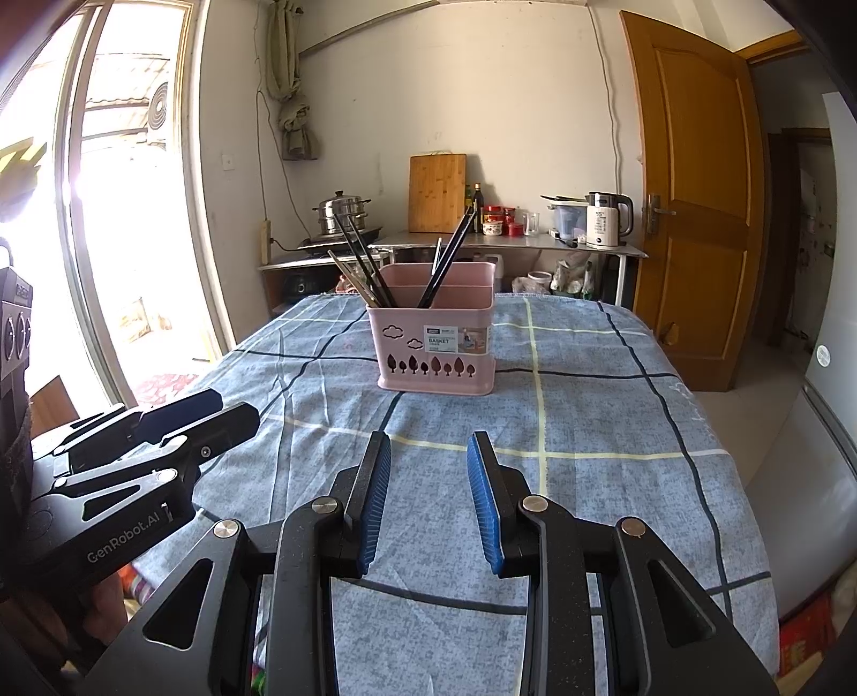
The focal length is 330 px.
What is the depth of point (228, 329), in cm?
144.7
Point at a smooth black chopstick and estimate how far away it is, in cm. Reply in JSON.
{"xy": [385, 288], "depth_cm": 40.8}
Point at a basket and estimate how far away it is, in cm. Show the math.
Pixel: (438, 349)
Opposite edges: (372, 330), (491, 328)
Size in the image = sqrt((491 - 372)**2 + (330 - 328)**2) = 119 px
Real size ~ 14.0 cm
Distance = focal length * real size / size in the image = 330 * 14.0 / 119 = 38.8 cm
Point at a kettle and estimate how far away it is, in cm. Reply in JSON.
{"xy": [602, 211], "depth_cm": 108.6}
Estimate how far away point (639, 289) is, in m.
1.27
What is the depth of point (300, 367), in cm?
48.4
